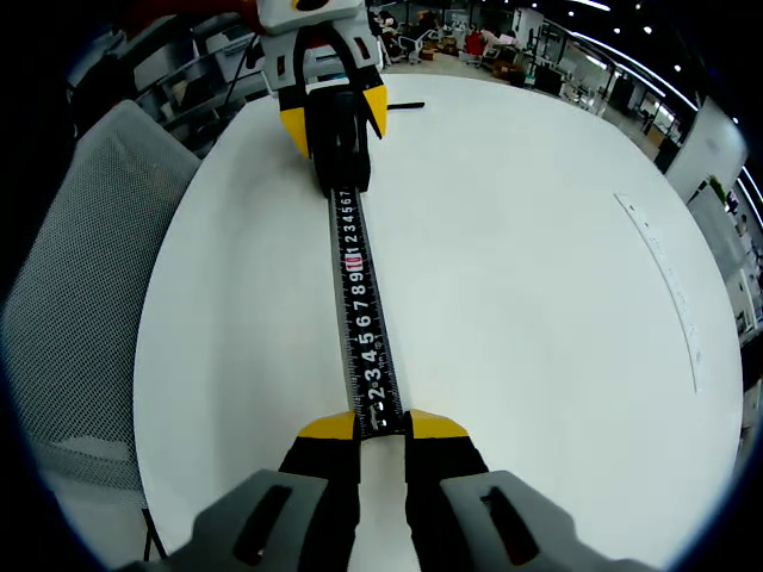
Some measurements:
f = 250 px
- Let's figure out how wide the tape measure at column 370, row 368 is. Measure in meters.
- 0.024 m
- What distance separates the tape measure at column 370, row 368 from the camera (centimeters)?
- 12.6 cm
